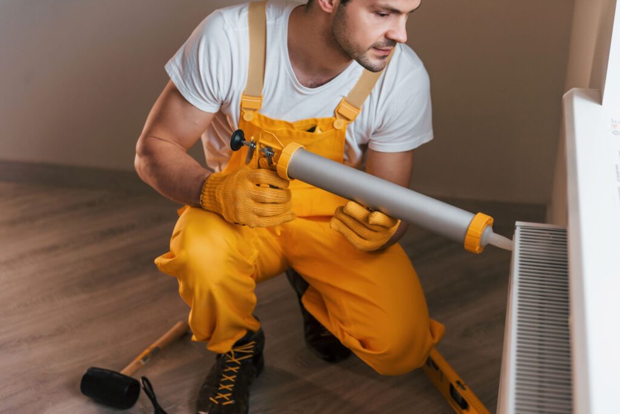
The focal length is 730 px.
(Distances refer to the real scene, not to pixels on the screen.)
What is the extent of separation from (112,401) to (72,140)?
1.18 metres

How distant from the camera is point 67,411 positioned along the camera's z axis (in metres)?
1.61

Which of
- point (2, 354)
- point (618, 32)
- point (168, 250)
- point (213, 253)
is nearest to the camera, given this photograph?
point (618, 32)

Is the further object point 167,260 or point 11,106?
point 11,106

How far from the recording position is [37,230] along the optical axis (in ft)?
7.57

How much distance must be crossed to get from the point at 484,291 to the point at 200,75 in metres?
0.99

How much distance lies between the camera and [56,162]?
254 cm

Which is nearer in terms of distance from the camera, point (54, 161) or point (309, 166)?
point (309, 166)

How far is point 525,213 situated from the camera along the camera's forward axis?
7.32 ft

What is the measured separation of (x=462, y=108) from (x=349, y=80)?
695 mm

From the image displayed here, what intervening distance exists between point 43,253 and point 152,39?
729mm

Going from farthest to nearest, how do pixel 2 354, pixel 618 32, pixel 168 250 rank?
pixel 168 250, pixel 2 354, pixel 618 32

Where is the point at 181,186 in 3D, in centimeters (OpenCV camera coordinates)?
(-27, -4, 151)

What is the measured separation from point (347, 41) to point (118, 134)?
4.12 ft

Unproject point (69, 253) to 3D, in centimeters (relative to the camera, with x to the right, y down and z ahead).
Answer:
(-72, 14, 219)

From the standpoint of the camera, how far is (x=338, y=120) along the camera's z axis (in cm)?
154

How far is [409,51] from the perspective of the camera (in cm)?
159

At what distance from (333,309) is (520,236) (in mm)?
634

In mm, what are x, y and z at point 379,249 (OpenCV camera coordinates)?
(147, 90, 1551)

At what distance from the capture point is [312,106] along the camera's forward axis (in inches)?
61.3

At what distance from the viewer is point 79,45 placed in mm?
2324

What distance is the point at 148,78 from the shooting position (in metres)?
2.34
